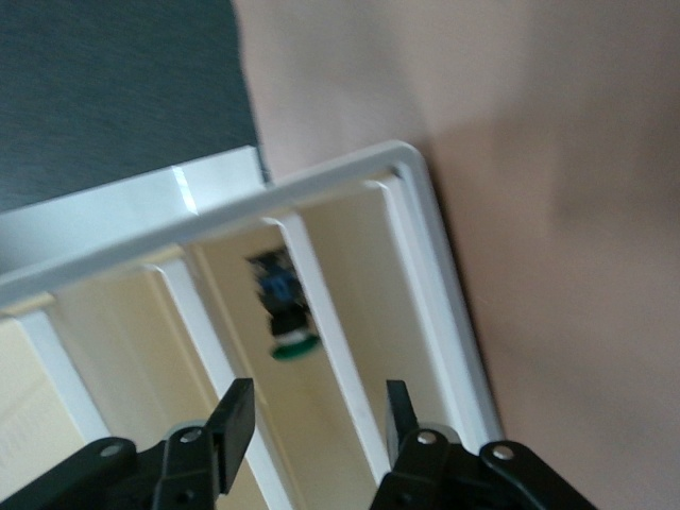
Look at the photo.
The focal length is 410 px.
So how far away from us is the green button located at (288, 320) in this picture, in m? A rough figure will do. Tell me briefly.
Answer: Roughly 0.28 m.
Need depth of the point at (487, 306) from the camera. In m, please. A rough figure will do. Answer in a sentence.
Answer: Its depth is about 0.26 m.
In this picture, how far from the camera is the point at (393, 494), in m? A rough figure will do. Answer in a sentence.
Answer: The camera is 0.09 m from the point at (393, 494).
Next, the distance between the point at (213, 367) and the green button located at (288, 320). In m, please. A rough figure will do. Tell me briefly.
Answer: Roughly 0.07 m in a straight line.
From where this photo was taken, how far away is the point at (225, 342), in m? A rough figure will do. Answer in a sentence.
Answer: The camera is 0.23 m from the point at (225, 342).
The point at (273, 171) vs the point at (213, 367): is the first one nearer the camera?
Answer: no
Give me the range from the camera to the point at (652, 24). In m, please. A rough figure will do. Tell me briefly.
Answer: 0.12 m or so.
